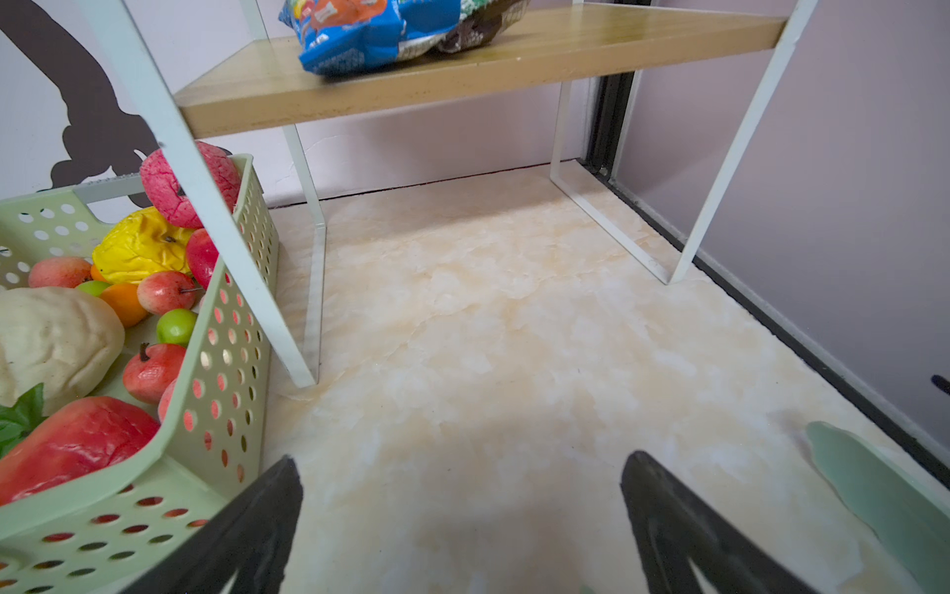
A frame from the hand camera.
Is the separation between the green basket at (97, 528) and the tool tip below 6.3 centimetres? Nope
